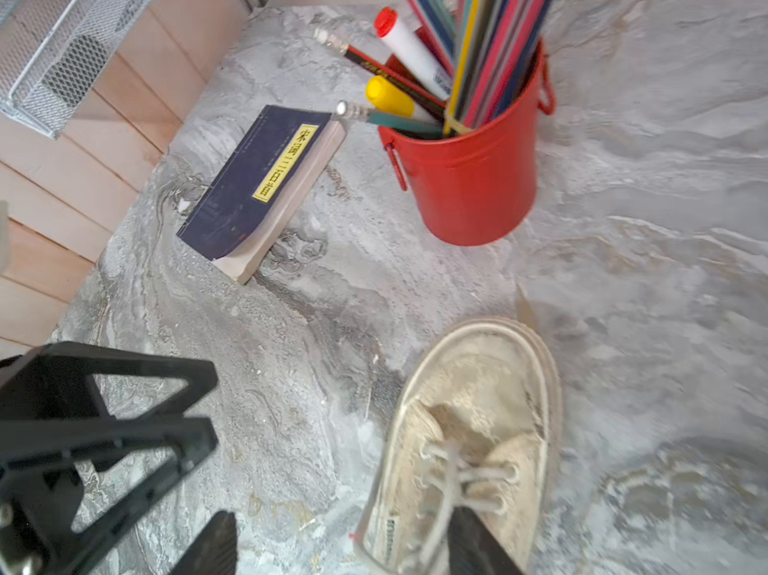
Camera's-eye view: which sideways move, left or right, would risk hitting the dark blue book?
left
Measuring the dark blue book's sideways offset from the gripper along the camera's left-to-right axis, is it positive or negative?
negative
